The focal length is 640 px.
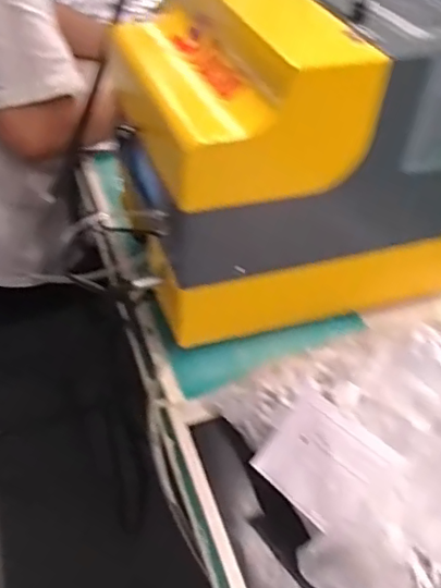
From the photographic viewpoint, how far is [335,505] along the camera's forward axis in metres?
0.446

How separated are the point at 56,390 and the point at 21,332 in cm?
14.0

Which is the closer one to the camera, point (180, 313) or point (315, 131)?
point (315, 131)

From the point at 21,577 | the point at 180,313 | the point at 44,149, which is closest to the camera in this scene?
the point at 180,313

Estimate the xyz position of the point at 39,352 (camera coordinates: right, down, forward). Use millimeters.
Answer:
(-377, 122, 1325)

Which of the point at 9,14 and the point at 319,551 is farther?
the point at 9,14

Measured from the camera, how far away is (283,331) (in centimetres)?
66.1

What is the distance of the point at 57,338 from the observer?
1330mm

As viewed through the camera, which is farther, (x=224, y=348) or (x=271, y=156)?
(x=224, y=348)

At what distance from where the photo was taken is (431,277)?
2.236ft

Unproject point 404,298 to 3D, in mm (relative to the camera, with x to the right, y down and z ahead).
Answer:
(199, 6, 693)

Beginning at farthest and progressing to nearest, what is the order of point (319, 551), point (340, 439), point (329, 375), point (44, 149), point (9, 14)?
point (44, 149)
point (9, 14)
point (329, 375)
point (340, 439)
point (319, 551)

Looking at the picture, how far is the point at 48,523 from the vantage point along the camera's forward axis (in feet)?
4.433

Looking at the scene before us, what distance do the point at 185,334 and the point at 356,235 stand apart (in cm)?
38.8

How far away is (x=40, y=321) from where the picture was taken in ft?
4.351

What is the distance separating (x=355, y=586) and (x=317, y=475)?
79 millimetres

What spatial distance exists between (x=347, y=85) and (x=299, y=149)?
59mm

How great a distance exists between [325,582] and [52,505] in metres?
1.054

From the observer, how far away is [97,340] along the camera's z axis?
1340 millimetres

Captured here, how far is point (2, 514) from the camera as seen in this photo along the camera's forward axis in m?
1.328

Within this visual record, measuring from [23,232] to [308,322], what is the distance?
1.851ft

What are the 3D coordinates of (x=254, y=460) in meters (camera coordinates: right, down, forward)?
(0.027, 0.132, 0.501)

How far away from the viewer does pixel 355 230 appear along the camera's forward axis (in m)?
0.896
